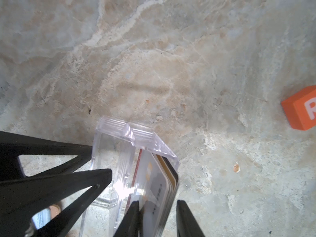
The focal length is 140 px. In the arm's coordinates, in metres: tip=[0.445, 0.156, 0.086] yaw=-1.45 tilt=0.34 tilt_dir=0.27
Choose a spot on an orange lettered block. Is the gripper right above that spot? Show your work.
Orange lettered block: at (307, 108)
Where the gripper would land: (156, 209)
Error right in the image ≈ 0.139 m
Error up in the image ≈ 0.066 m
Image right, in the arm's axes = (cos(yaw), sin(yaw)) = (cos(-1.45), sin(-1.45)) = (0.121, -0.993)
Image up, in the arm's axes = (-sin(yaw), cos(yaw)) = (0.993, 0.121)
Move = error right · image right + error up · image up = 0.139 · (0.121, -0.993) + 0.066 · (0.993, 0.121) = (0.082, -0.130) m
New position = tip + move = (0.445, 0.156) + (0.082, -0.130) = (0.527, 0.026) m
Length of the move = √(0.082² + (-0.130)²) = 0.154 m
Lined up (within 0.02 m)? 0.154 ≥ 0.02, so no
